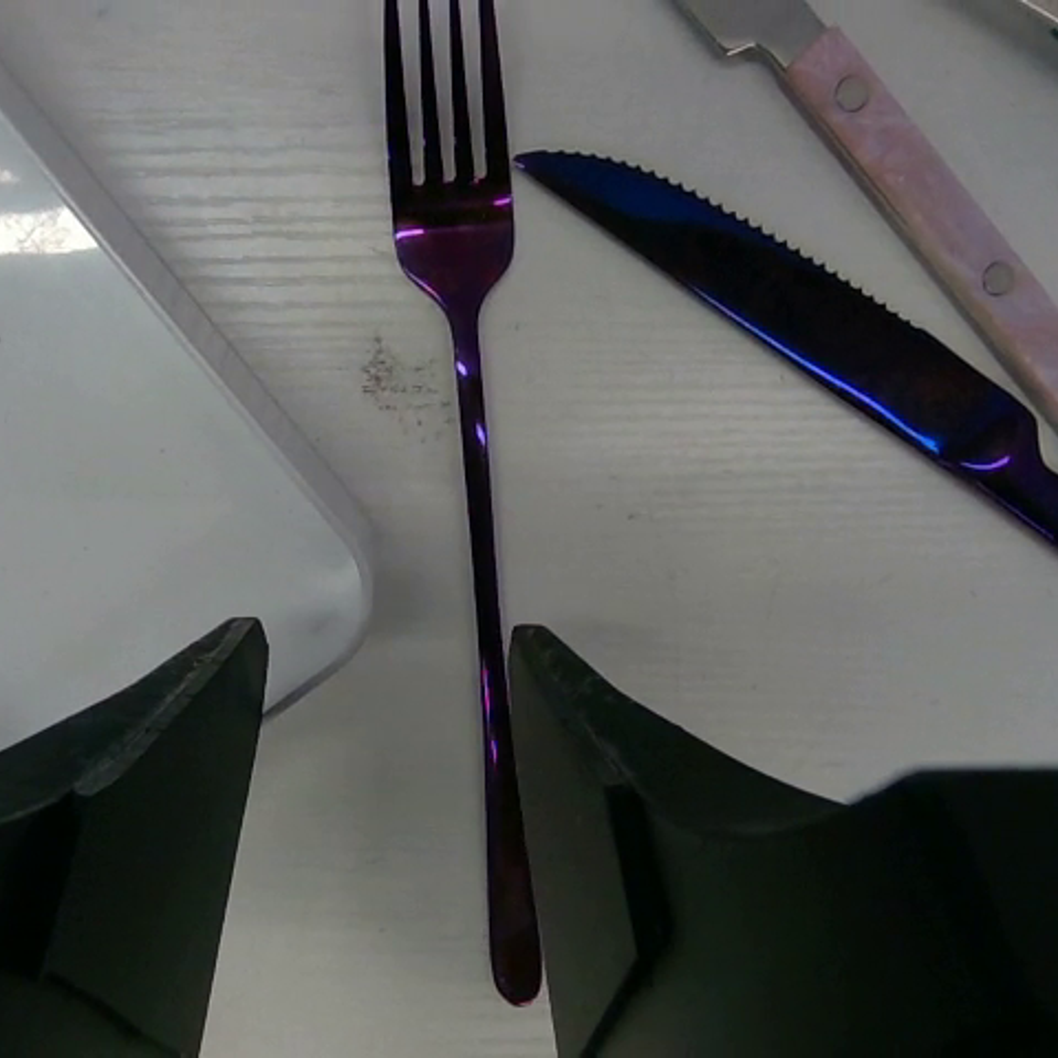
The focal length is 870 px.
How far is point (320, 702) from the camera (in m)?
0.184
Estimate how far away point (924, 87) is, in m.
0.164
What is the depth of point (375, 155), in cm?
16.6
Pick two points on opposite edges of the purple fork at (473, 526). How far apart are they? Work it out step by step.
True size ≈ 17.7 cm
Edges: (449, 177), (506, 998)
Size in pixels = √((506 − 449)² + (998 − 177)²) = 823 px
